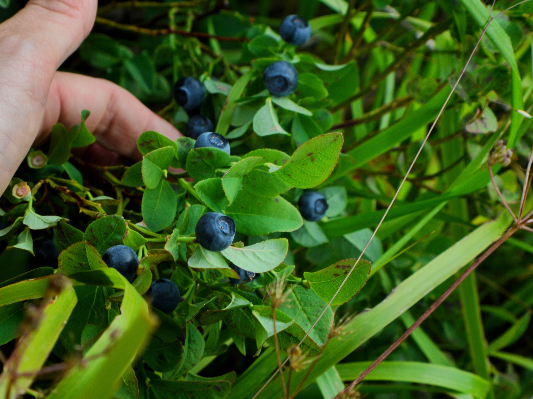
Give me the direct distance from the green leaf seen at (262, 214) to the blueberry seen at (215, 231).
18 mm.
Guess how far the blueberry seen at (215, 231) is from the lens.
108 mm.
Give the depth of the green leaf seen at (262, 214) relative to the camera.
123 mm.
